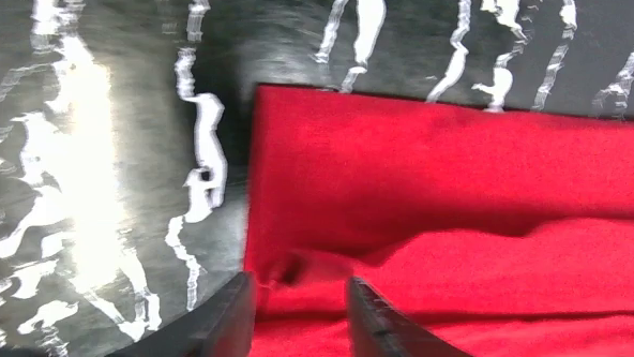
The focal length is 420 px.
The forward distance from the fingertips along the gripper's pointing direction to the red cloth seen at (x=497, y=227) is 6 centimetres.
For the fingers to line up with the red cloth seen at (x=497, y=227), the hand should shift 10 centimetres right.
